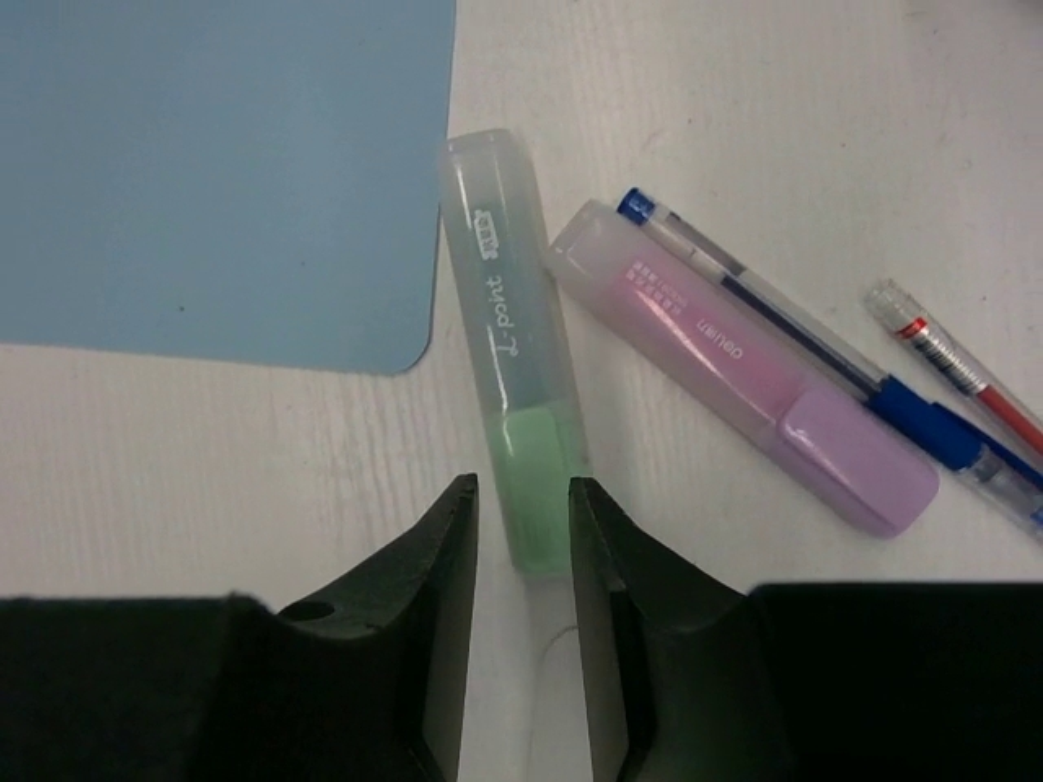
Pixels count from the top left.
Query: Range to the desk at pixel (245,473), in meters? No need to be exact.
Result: roughly 0.19 meters
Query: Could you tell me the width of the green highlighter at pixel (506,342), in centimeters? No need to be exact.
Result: roughly 3 centimeters
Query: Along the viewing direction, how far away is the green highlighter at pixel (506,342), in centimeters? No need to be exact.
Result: roughly 17 centimeters
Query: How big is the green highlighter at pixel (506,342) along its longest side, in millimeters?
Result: roughly 119 millimeters
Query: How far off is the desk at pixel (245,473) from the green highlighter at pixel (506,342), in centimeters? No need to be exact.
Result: roughly 9 centimeters
